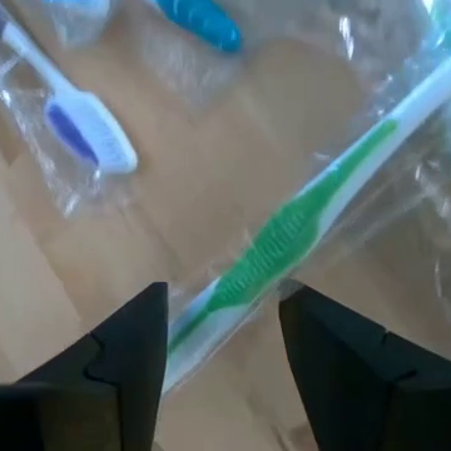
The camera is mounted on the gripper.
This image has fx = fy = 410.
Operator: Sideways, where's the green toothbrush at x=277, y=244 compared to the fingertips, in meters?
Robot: right: 0.011
